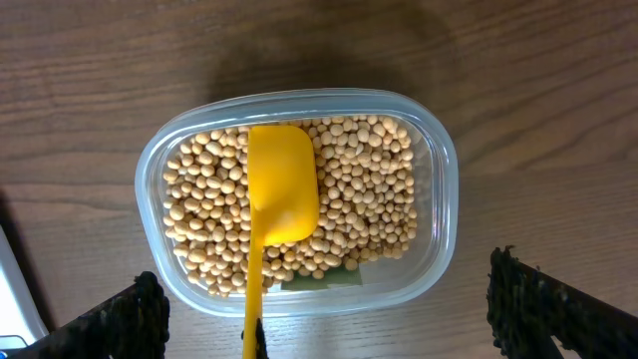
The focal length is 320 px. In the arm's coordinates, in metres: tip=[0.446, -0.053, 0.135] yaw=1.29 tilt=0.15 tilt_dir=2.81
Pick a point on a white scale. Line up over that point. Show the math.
White scale: at (23, 329)
Spot straight below the gripper: (315, 210)
Error right in the picture: about -0.231 m
Error up in the picture: about -0.125 m
Picture right, in the arm's axes = (cos(yaw), sin(yaw)) = (cos(1.29), sin(1.29)) = (0.277, 0.961)
Picture up, in the arm's axes = (-sin(yaw), cos(yaw)) = (-0.961, 0.277)
Move = error right * picture right + error up * picture up = -0.231 * (0.277, 0.961) + (-0.125) * (-0.961, 0.277) = (0.056, -0.257) m
New position = tip + move = (0.446, -0.053) + (0.056, -0.257) = (0.502, -0.310) m
Distance to move = sqrt(0.056^2 + (-0.257)^2) = 0.263 m
Already lined up (within 0.02 m)? 0.263 >= 0.02, so no
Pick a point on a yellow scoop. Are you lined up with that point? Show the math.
Yellow scoop: at (282, 175)
Spot straight below the gripper: (315, 210)
Error right in the picture: about -0.017 m
Error up in the picture: about 0.018 m
Picture right, in the arm's axes = (cos(yaw), sin(yaw)) = (cos(1.29), sin(1.29)) = (0.277, 0.961)
Picture up, in the arm's axes = (-sin(yaw), cos(yaw)) = (-0.961, 0.277)
Move = error right * picture right + error up * picture up = -0.017 * (0.277, 0.961) + 0.018 * (-0.961, 0.277) = (-0.022, -0.011) m
New position = tip + move = (0.446, -0.053) + (-0.022, -0.011) = (0.424, -0.064) m
Distance to move = sqrt((-0.022)^2 + (-0.011)^2) = 0.025 m
Lined up (within 0.02 m)? 0.025 >= 0.02, so no
